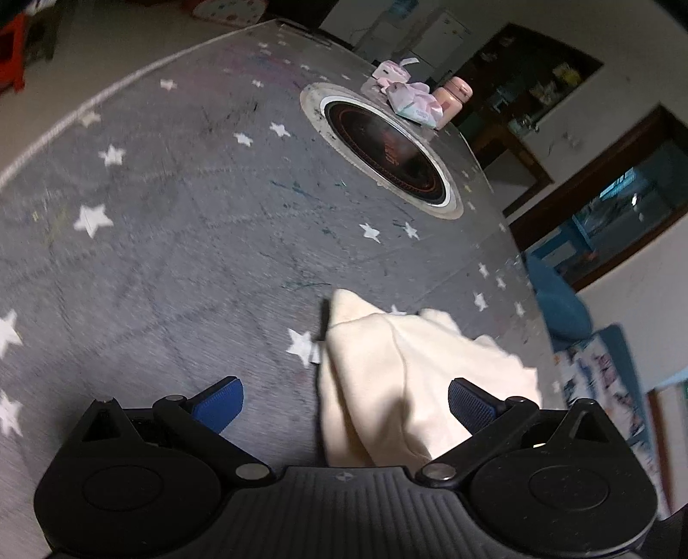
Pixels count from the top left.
From the lens, pixel <546, 148> is about 2.14 metres away.
Pixel <368, 56> has a depth from the camera of 3.49 metres.
Pixel <374, 186> appears at a camera distance of 0.35 metres.
In camera coordinates, pixel <347, 472> has a depth of 0.06 metres.
